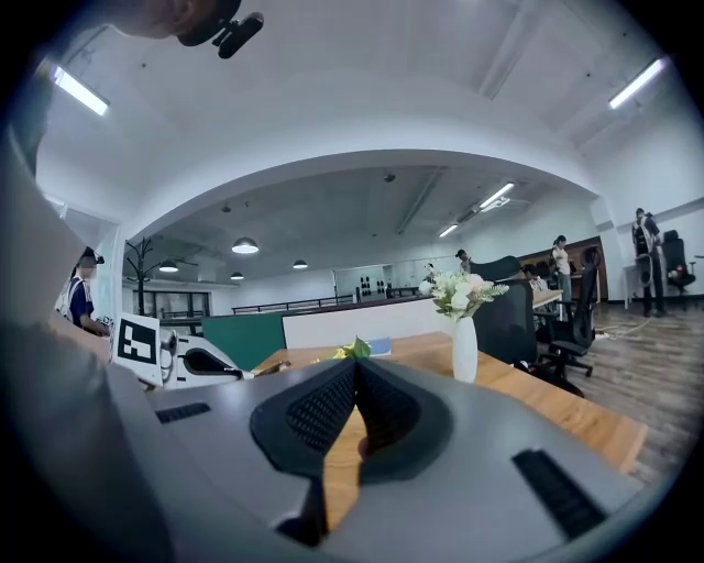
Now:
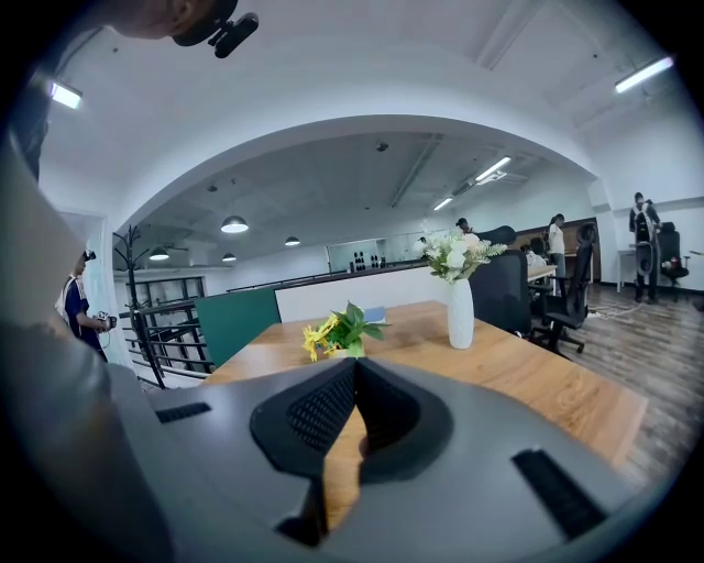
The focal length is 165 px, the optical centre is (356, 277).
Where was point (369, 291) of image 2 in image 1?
[375, 323]
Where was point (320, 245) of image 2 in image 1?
[327, 269]
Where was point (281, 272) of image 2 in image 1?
[287, 293]
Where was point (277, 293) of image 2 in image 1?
[284, 319]
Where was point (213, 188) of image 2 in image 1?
[227, 209]
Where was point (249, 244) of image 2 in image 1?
[257, 265]
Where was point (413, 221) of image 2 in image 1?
[419, 248]
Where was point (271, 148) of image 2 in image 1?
[285, 178]
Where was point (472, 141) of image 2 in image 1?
[475, 169]
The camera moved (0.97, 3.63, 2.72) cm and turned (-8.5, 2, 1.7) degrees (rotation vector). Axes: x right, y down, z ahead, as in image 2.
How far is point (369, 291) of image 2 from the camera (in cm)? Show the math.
Match in image 1: (375, 323)
Lens distortion: small
Corrected for the turn = (375, 323) rotated by (8.5, -2, -1.7) degrees = (370, 297)
Parallax in y = 297 - 291 = 6 px, too small to triangulate
Depth ≈ 96.0 cm
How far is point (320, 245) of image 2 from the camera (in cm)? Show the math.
Match in image 1: (327, 269)
Lens distortion: small
Corrected for the turn = (327, 269) rotated by (8.5, -2, -1.7) degrees = (320, 245)
Parallax in x = 320 - 320 = 0 px, too small to triangulate
Depth ≈ 501.7 cm
